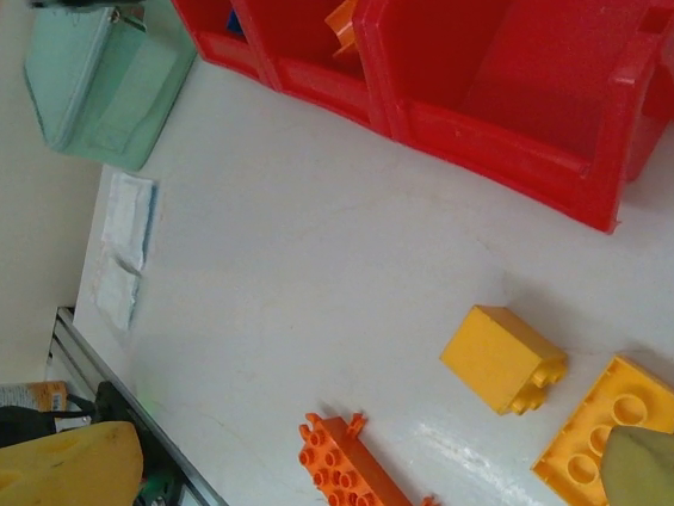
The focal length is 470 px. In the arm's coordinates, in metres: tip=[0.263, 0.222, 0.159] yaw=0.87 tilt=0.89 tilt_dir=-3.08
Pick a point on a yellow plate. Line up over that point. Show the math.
Yellow plate: pixel (601, 411)
Going straight down, the gripper lands at: (581, 391)
Gap right in the picture: about 0.008 m
Gap up in the picture: about -0.008 m
Picture right, in the arm's axes = (cos(yaw), sin(yaw)) = (cos(0.87), sin(0.87)) = (0.645, 0.764)
Picture up, in the arm's axes = (-sin(yaw), cos(yaw)) = (-0.764, 0.645)
Move = gap right * picture right + gap up * picture up = 0.008 * (0.645, 0.764) + (-0.008) * (-0.764, 0.645) = (0.011, 0.001) m
Target = tip + move = (0.263, 0.222) + (0.011, 0.001) = (0.274, 0.223) m
Distance to move = sqrt(0.011^2 + 0.001^2) = 0.011 m
Lined up already (within 0.02 m)? 0.011 < 0.02, so yes
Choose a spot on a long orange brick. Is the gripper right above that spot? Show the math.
Long orange brick: pixel (370, 500)
Going straight down, the gripper lands at: (581, 391)
Gap right in the picture: about -0.109 m
Gap up in the picture: about -0.066 m
Picture right, in the arm's axes = (cos(yaw), sin(yaw)) = (cos(0.87), sin(0.87)) = (0.645, 0.764)
Picture up, in the arm's axes = (-sin(yaw), cos(yaw)) = (-0.764, 0.645)
Move = gap right * picture right + gap up * picture up = -0.109 * (0.645, 0.764) + (-0.066) * (-0.764, 0.645) = (-0.020, -0.126) m
Target = tip + move = (0.263, 0.222) + (-0.020, -0.126) = (0.243, 0.096) m
Distance to move = sqrt((-0.020)^2 + (-0.126)^2) = 0.128 m
Lined up (within 0.02 m)? 0.128 >= 0.02, so no
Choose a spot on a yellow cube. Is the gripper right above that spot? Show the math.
Yellow cube: pixel (502, 357)
Going straight down, the gripper lands at: (581, 391)
Gap right in the picture: about -0.025 m
Gap up in the picture: about 0.014 m
Picture right, in the arm's axes = (cos(yaw), sin(yaw)) = (cos(0.87), sin(0.87)) = (0.645, 0.764)
Picture up, in the arm's axes = (-sin(yaw), cos(yaw)) = (-0.764, 0.645)
Move = gap right * picture right + gap up * picture up = -0.025 * (0.645, 0.764) + 0.014 * (-0.764, 0.645) = (-0.027, -0.010) m
Target = tip + move = (0.263, 0.222) + (-0.027, -0.010) = (0.236, 0.212) m
Distance to move = sqrt((-0.027)^2 + (-0.010)^2) = 0.029 m
Lined up (within 0.02 m)? 0.029 >= 0.02, so no
